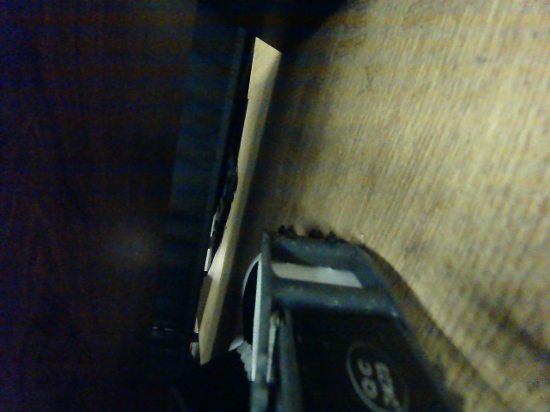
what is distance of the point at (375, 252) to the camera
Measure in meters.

approx. 0.079 m

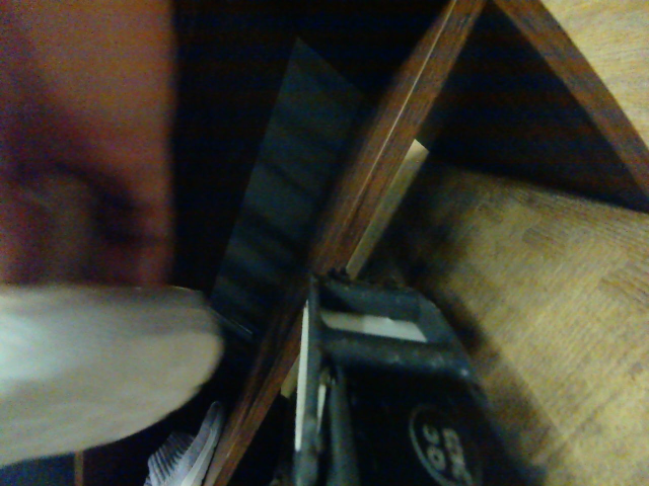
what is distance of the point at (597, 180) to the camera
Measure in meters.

approx. 0.132 m

